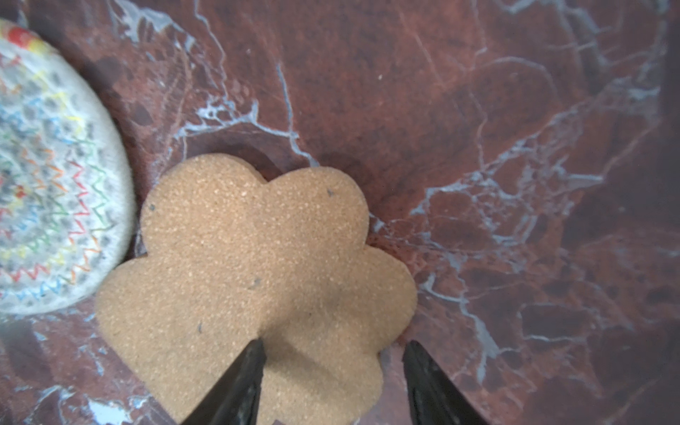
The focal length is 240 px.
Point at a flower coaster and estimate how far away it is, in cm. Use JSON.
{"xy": [258, 258], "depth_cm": 8.8}
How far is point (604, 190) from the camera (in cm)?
8.4
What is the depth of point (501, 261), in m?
0.091
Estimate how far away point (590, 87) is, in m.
0.078
